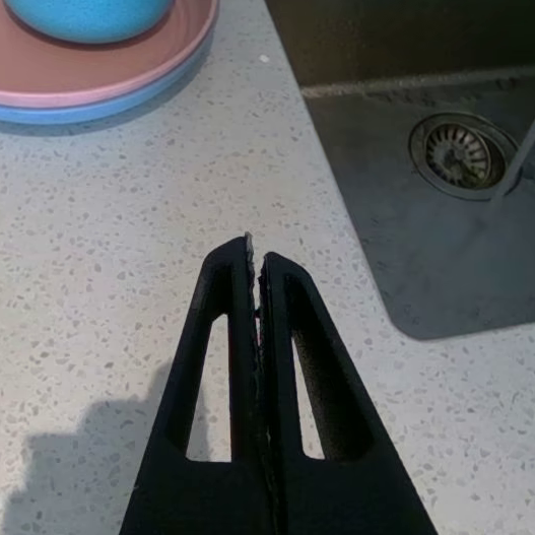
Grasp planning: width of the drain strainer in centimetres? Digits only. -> 9.6
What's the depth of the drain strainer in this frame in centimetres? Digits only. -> 65.8
